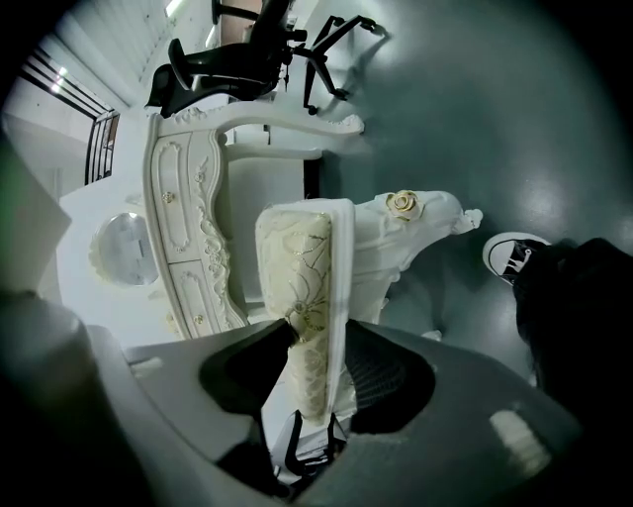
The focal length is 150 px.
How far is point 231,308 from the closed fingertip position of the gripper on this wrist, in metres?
0.49

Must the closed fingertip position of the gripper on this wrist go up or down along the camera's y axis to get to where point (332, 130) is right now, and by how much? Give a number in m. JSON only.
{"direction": "up", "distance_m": 0.502}

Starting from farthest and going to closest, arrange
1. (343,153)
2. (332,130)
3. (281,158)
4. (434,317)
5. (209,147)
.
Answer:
(281,158) → (343,153) → (332,130) → (434,317) → (209,147)

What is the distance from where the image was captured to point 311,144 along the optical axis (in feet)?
2.69

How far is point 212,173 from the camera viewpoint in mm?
345

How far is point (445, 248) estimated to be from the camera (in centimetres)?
32.8

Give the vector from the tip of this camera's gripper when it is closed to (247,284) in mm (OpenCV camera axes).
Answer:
(-431, 174, 781)

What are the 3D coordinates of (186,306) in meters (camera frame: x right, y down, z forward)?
(-0.444, 0.196, 0.395)

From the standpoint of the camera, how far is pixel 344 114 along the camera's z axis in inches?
23.22

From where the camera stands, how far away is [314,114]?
0.82 meters

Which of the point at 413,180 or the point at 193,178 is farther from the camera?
the point at 413,180

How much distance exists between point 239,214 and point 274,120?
0.55 m

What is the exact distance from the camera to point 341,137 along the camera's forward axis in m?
0.51

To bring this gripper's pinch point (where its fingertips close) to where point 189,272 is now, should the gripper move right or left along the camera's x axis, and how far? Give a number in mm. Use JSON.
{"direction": "left", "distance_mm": 404}

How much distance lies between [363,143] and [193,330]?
3.213ft

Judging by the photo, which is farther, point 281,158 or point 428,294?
point 281,158

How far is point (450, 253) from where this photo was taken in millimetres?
318

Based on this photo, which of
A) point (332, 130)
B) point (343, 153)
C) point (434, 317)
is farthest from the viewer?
point (343, 153)

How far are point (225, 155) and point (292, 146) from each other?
1.724ft

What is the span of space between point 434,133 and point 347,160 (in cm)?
41.1

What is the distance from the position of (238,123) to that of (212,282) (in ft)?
1.70

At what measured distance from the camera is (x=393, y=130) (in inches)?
15.76

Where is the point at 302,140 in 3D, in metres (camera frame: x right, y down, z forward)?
(-0.088, -0.665, 0.794)

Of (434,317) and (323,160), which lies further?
(323,160)

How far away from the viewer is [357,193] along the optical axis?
62.4 cm

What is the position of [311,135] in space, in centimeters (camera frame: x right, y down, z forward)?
(-3.4, -71.0, 80.0)

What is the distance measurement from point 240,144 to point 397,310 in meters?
1.03
